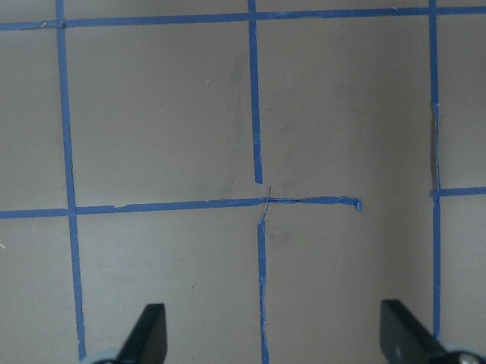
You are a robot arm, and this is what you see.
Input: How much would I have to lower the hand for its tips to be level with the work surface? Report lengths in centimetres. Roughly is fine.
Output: 31cm.
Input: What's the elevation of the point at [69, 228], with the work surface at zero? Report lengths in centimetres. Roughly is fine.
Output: 0cm.
